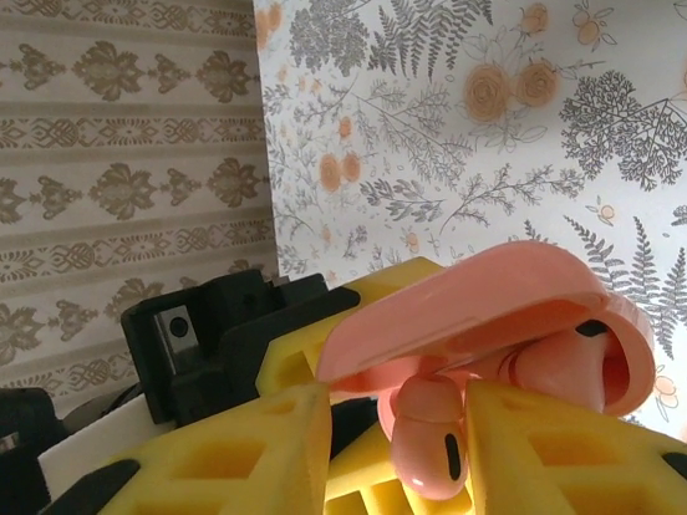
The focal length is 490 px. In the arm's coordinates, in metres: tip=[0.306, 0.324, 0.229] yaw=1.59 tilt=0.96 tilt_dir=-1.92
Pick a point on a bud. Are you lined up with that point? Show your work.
Bud: pixel (427, 442)
Where the gripper would land if it went straight down: (406, 397)
Gap right in the picture ~ 0.007 m
Gap up in the picture ~ -0.006 m
Picture right, in the arm's axes = (cos(yaw), sin(yaw)) = (cos(1.59), sin(1.59)) = (-0.019, 1.000)
Picture up, in the arm's axes = (-sin(yaw), cos(yaw)) = (-1.000, -0.019)
Move = gap right * picture right + gap up * picture up = 0.007 * (-0.019, 1.000) + (-0.006) * (-1.000, -0.019) = (0.006, 0.007) m
Target = tip + move = (0.306, 0.324) + (0.006, 0.007) = (0.312, 0.331) m
Distance to move = sqrt(0.006**2 + 0.007**2) = 0.009 m
Lined up (within 0.02 m)? 0.009 < 0.02, so yes
